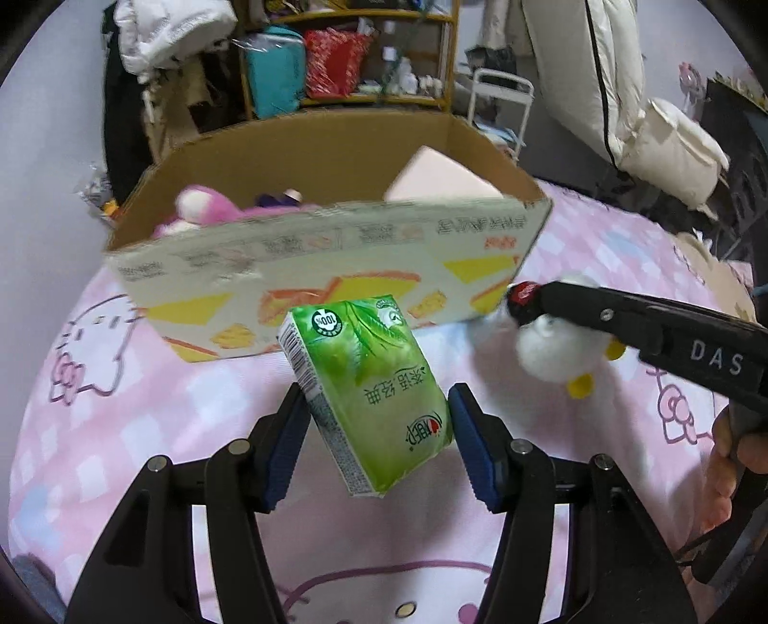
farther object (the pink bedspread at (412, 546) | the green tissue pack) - The pink bedspread
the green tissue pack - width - 1.9 inches
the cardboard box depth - 5.3 inches
